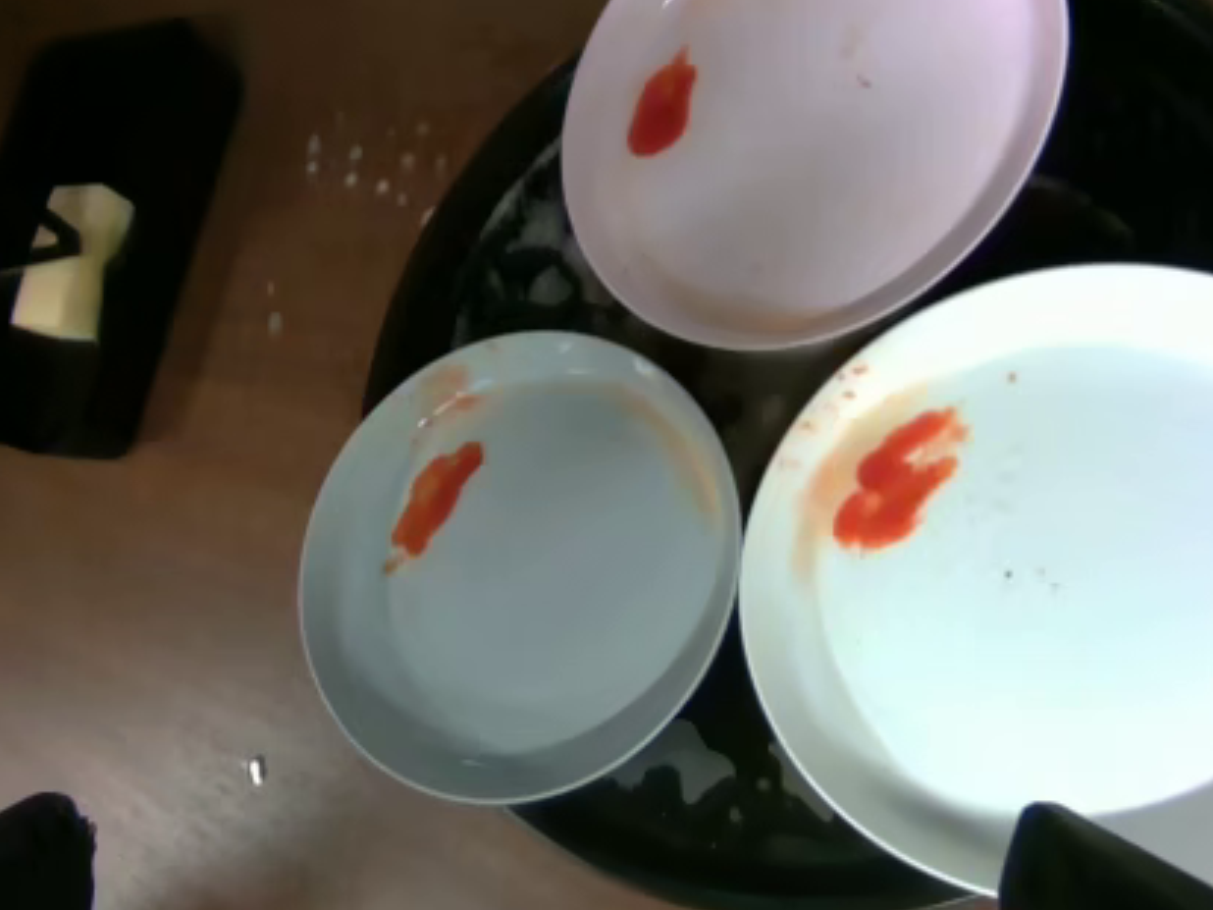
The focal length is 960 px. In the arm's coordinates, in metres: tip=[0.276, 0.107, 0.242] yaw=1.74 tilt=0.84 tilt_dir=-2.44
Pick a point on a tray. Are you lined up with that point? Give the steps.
Tray: at (1193, 175)
Spot straight below the gripper: (924, 792)
Error right in the image ~ 0.097 m
Error up in the image ~ 0.188 m
Image right, in the arm's axes = (cos(yaw), sin(yaw)) = (cos(1.74), sin(1.74)) = (-0.168, 0.986)
Image up, in the arm's axes = (-sin(yaw), cos(yaw)) = (-0.986, -0.168)
Move = error right * image right + error up * image up = 0.097 * (-0.168, 0.986) + 0.188 * (-0.986, -0.168) = (-0.202, 0.064) m
New position = tip + move = (0.276, 0.107) + (-0.202, 0.064) = (0.074, 0.171) m
Length of the move = sqrt((-0.202)**2 + 0.064**2) = 0.212 m
Lined up (within 0.02 m)? 0.212 >= 0.02, so no
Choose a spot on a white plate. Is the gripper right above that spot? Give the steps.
White plate: at (507, 658)
Spot straight below the gripper: (924, 792)
Error right in the image ~ -0.155 m
Error up in the image ~ 0.048 m
Image right, in the arm's axes = (cos(yaw), sin(yaw)) = (cos(1.74), sin(1.74)) = (-0.168, 0.986)
Image up, in the arm's axes = (-sin(yaw), cos(yaw)) = (-0.986, -0.168)
Move = error right * image right + error up * image up = -0.155 * (-0.168, 0.986) + 0.048 * (-0.986, -0.168) = (-0.021, -0.161) m
New position = tip + move = (0.276, 0.107) + (-0.021, -0.161) = (0.255, -0.054) m
Length of the move = sqrt((-0.021)**2 + (-0.161)**2) = 0.162 m
Lined up (within 0.02 m)? 0.162 >= 0.02, so no
